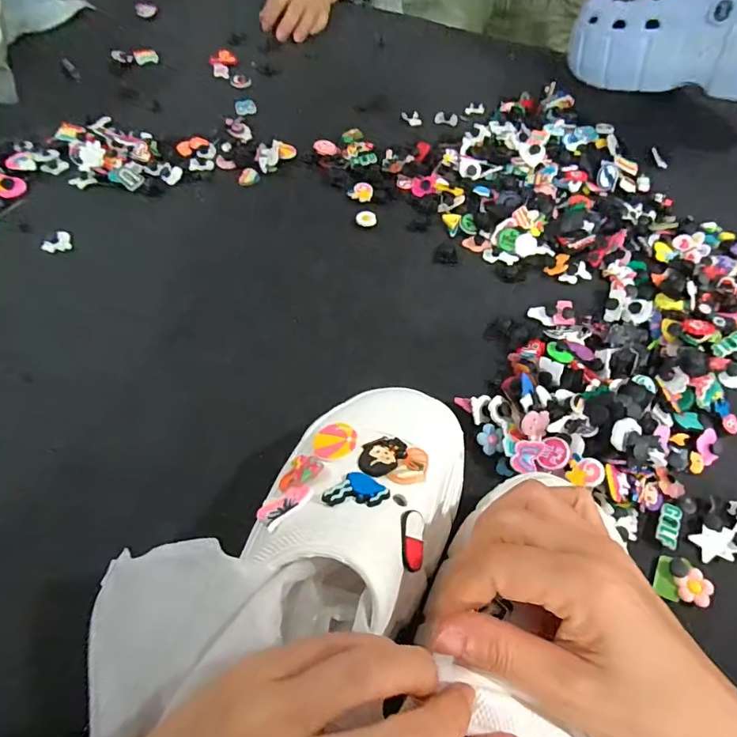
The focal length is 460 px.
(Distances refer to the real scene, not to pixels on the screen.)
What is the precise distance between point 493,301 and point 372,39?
1.690 feet

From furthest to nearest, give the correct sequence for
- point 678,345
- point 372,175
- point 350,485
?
1. point 372,175
2. point 678,345
3. point 350,485

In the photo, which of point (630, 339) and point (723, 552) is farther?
point (630, 339)

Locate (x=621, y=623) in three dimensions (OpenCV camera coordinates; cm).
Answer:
(9.7, 9.7, 16.2)

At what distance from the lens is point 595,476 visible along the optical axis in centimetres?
30.5

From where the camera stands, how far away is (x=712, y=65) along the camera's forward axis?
17.34 inches

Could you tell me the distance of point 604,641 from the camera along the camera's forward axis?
0.161m

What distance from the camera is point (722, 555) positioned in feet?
0.948

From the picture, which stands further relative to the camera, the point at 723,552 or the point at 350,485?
the point at 723,552

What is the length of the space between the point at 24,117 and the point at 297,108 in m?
0.316

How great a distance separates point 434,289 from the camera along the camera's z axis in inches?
17.91

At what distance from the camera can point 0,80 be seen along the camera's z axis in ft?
2.092

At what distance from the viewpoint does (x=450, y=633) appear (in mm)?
179

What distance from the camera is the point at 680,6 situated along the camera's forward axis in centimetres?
43.9

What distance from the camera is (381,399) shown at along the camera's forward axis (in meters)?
0.294

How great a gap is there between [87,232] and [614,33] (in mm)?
581

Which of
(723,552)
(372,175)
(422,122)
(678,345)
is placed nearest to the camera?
(723,552)

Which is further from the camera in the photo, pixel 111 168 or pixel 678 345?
pixel 111 168

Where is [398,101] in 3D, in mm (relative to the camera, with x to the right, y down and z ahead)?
(44, -344, 617)

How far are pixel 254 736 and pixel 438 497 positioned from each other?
0.467 feet

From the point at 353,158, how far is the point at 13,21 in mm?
509

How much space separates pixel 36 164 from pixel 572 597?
2.138 ft

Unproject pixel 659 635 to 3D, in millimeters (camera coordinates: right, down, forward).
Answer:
(111, 102, 161)
